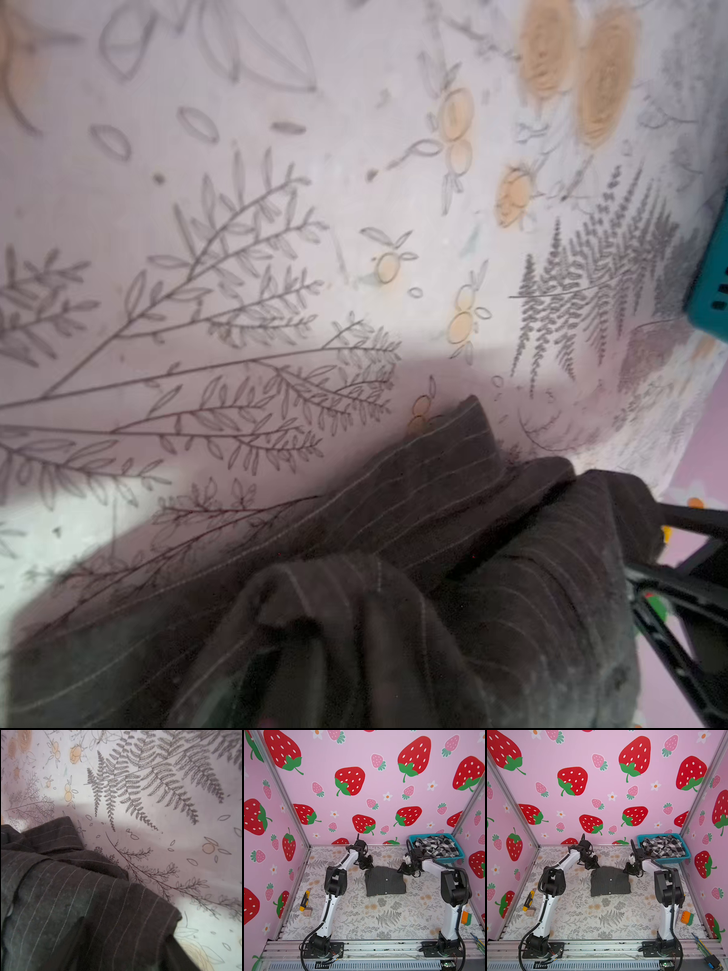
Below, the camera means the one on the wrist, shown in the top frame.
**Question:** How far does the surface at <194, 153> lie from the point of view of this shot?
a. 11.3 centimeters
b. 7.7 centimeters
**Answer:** b

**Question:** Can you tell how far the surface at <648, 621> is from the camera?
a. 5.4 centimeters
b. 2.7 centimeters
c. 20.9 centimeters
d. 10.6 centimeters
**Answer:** c

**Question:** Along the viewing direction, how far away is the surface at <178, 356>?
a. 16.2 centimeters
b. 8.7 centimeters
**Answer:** b

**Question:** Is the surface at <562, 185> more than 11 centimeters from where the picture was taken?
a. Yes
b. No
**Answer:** a

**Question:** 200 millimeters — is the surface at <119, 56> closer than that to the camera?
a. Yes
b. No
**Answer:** a

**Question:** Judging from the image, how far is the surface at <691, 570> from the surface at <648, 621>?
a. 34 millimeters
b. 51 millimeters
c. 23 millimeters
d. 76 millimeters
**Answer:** a

